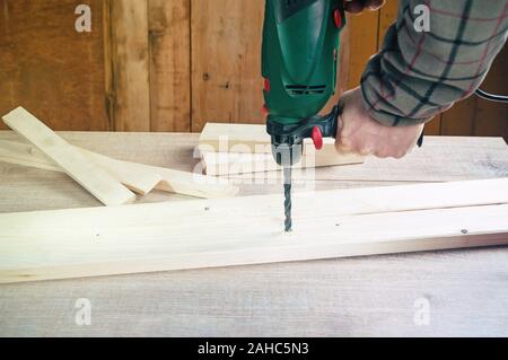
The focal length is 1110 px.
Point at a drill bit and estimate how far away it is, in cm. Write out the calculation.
Position in the image: (288, 199)
Endpoints: (287, 166), (288, 231)
Span in the image = √((288 - 287)² + (231 - 166)²) = 65 px
Real span ≈ 9.1 cm
Distance = focal length · real span / span in the image = 1110 · 9.1 / 65 = 155.4 cm
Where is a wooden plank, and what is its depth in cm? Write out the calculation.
Position in the image: (257, 150)
Endpoints: (199, 146), (364, 158)
Span in the image = √((364 - 199)² + (158 - 146)²) = 165 px
Real span ≈ 27.1 cm
Distance = focal length · real span / span in the image = 1110 · 27.1 / 165 = 182.3 cm
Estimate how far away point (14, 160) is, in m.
1.811
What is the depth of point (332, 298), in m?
1.440
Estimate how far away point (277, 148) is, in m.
1.508
